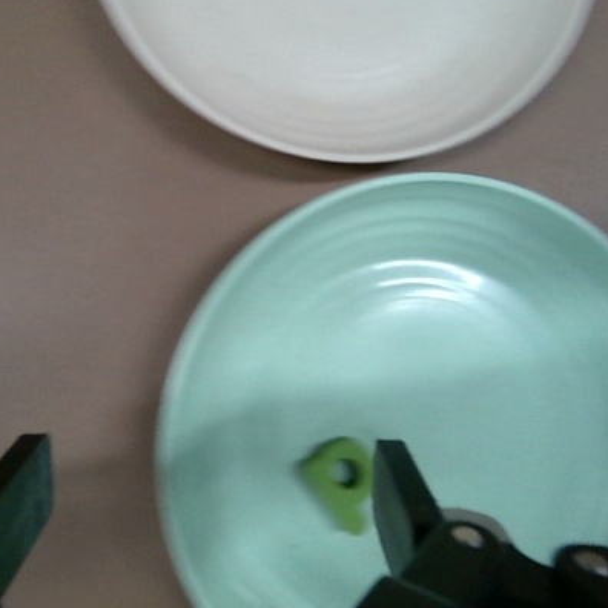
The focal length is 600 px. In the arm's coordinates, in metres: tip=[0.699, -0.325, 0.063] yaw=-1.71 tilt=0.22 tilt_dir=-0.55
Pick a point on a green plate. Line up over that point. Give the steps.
Green plate: at (449, 315)
Where the gripper would land: (210, 433)
Gap right in the picture ~ 0.094 m
Gap up in the picture ~ 0.040 m
Picture right, in the arm's axes = (cos(yaw), sin(yaw)) = (cos(-1.71), sin(-1.71)) = (-0.139, -0.990)
Picture up, in the arm's axes = (-sin(yaw), cos(yaw)) = (0.990, -0.139)
Move = gap right * picture right + gap up * picture up = 0.094 * (-0.139, -0.990) + 0.040 * (0.990, -0.139) = (0.027, -0.099) m
Goal = tip + move = (0.699, -0.325) + (0.027, -0.099) = (0.726, -0.424) m
Length of the move = sqrt(0.027**2 + (-0.099)**2) = 0.103 m
Already lined up (within 0.02 m)? 0.103 >= 0.02, so no
